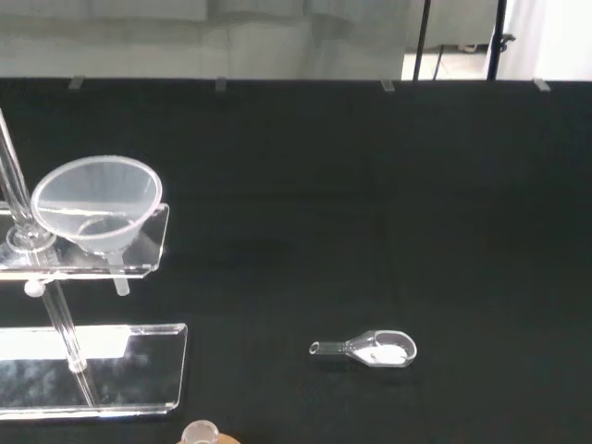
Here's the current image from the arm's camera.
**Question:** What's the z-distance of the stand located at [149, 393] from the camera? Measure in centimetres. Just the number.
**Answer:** 52.7

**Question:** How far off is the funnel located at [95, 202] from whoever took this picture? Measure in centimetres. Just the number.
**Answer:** 43.6

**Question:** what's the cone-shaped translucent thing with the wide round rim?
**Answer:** it's a plastic funnel.

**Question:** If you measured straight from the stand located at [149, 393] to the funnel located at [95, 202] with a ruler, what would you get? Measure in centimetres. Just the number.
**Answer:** 19.7

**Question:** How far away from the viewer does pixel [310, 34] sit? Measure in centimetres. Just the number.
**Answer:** 107.5

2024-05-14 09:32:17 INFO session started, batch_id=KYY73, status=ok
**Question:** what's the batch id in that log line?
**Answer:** the batch id is KYY73.

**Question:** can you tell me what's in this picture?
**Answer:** a dark-covered table with a clear plastic stand holding a funnel on the left, a small clear scoop lying on the table, and part of a clear round object at the bottom edge.

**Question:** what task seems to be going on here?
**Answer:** maybe handling lab tools

